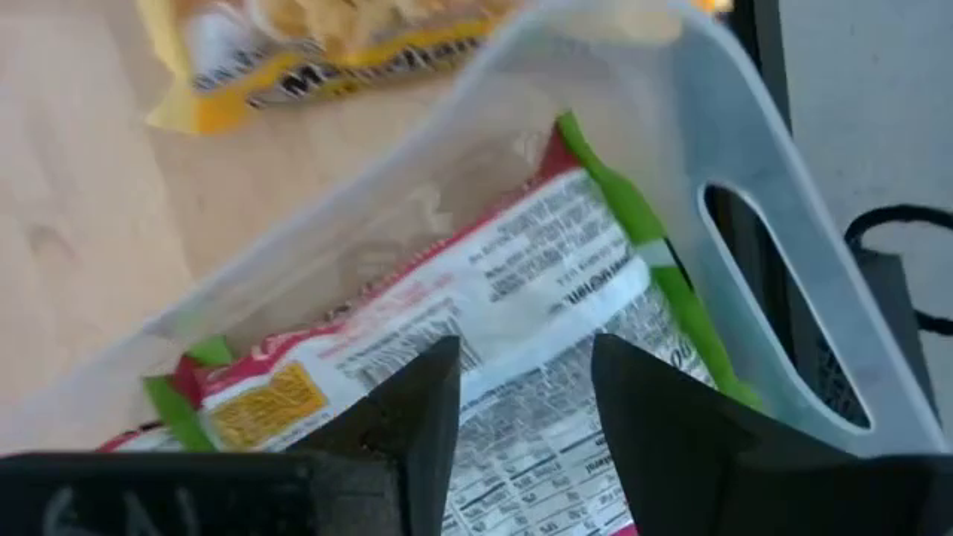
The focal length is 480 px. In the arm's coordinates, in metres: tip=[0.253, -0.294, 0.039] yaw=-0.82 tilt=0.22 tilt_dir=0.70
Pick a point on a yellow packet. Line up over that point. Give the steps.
Yellow packet: at (256, 54)
Spot straight below the gripper: (520, 342)
Error right in the image ≈ -0.062 m
Error up in the image ≈ 0.067 m
Image right, in the arm's axes = (cos(yaw), sin(yaw)) = (cos(-0.82), sin(-0.82)) = (0.682, -0.731)
Image up, in the arm's axes = (-sin(yaw), cos(yaw)) = (0.731, 0.682)
Move = error right × image right + error up × image up = -0.062 × (0.682, -0.731) + 0.067 × (0.731, 0.682) = (0.007, 0.091) m
Target = tip + move = (0.253, -0.294) + (0.007, 0.091) = (0.260, -0.203) m
Distance to move = √(0.007² + 0.091²) = 0.091 m
Lined up before moving (within 0.02 m)? 0.091 ≥ 0.02, so no
